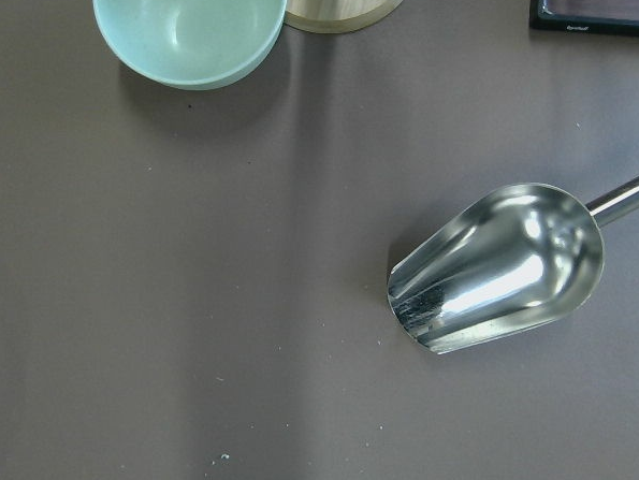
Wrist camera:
Operator: does pixel (x=195, y=263) exceed 30 centimeters in distance from the camera
Robot: yes
Operator: I need to know: is pixel (x=85, y=474) over 62 centimeters from the camera?
Robot: no
Operator: distance camera pixel (x=8, y=252)
[cm] Digits only.
Robot: 39.2
